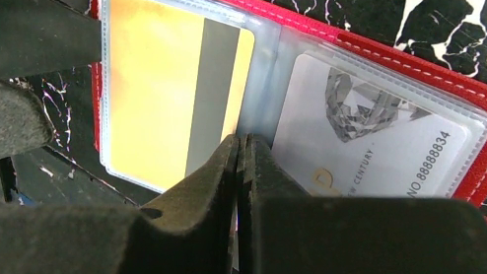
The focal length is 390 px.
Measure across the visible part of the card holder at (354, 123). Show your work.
Actual span ~ 14.5 cm
Edges: (103, 57), (486, 194)
Span in pixels = sqrt((486 - 103)**2 + (194 - 57)**2) = 407 px
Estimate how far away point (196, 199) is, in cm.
8.2
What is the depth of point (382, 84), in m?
0.114
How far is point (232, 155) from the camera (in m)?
0.120
